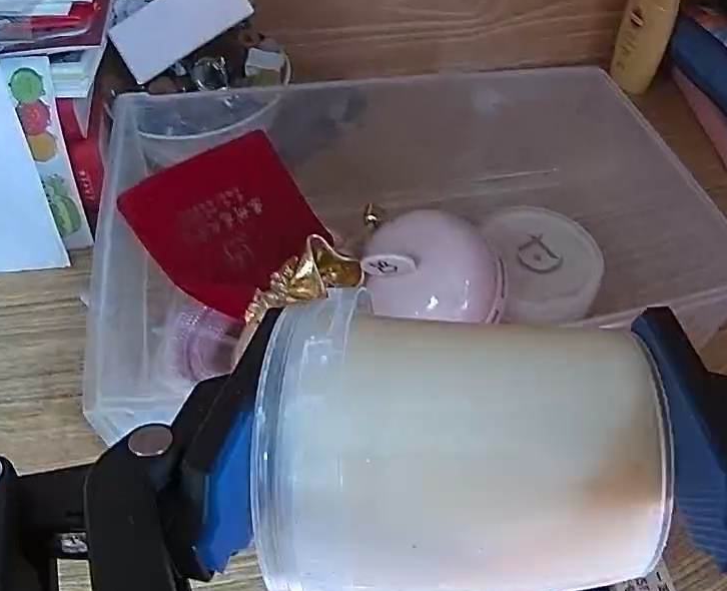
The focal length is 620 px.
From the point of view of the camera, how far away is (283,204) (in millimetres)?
265

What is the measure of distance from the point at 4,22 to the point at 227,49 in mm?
138

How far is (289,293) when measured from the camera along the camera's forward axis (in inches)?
9.30

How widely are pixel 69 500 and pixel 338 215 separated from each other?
261 millimetres

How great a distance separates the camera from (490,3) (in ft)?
1.254

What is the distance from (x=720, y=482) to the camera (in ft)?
0.224

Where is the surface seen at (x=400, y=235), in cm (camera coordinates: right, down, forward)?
(1.4, -2.4, 24.3)

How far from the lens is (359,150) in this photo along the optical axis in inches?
12.63

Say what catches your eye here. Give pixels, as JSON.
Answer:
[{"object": "clear bin", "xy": [663, 162]}]

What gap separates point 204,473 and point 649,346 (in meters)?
0.073

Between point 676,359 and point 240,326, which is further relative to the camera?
point 240,326

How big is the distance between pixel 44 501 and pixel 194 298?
0.543 ft

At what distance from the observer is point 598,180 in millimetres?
325

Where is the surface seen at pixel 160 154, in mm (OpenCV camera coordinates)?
(-105, -66, 296)

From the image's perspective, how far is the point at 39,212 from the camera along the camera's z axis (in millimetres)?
272

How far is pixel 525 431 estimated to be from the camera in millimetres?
87

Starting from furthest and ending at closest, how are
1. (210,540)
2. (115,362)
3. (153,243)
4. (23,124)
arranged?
1. (23,124)
2. (153,243)
3. (115,362)
4. (210,540)

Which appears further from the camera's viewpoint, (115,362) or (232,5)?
(232,5)
